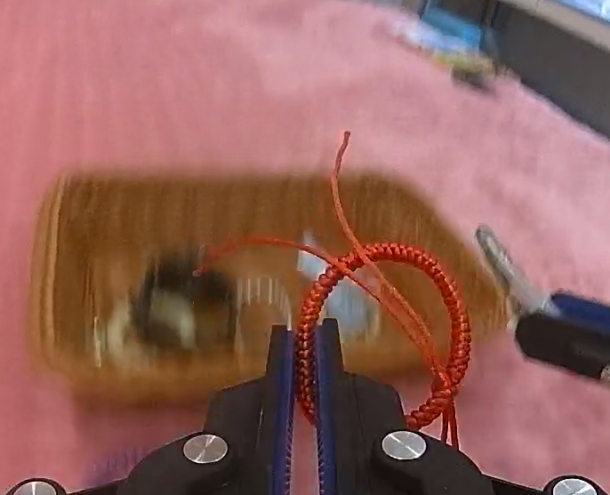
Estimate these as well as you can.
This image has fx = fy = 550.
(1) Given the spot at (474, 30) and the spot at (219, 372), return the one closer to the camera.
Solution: The spot at (219, 372)
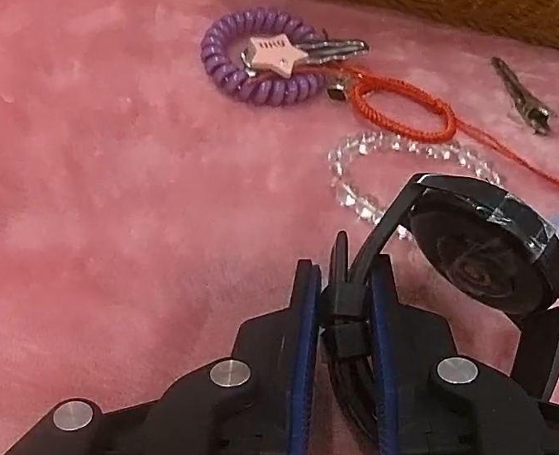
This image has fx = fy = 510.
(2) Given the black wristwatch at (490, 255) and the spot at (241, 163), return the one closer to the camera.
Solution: The black wristwatch at (490, 255)
